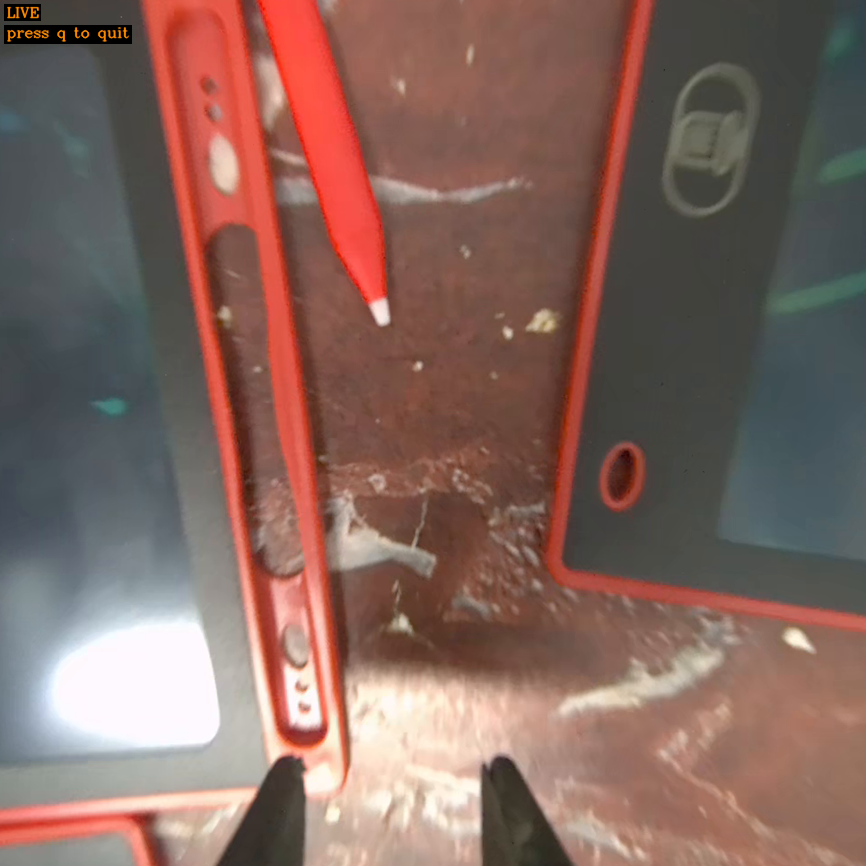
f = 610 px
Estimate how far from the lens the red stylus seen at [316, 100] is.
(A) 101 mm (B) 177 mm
A
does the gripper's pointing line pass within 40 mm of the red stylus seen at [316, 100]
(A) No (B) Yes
A
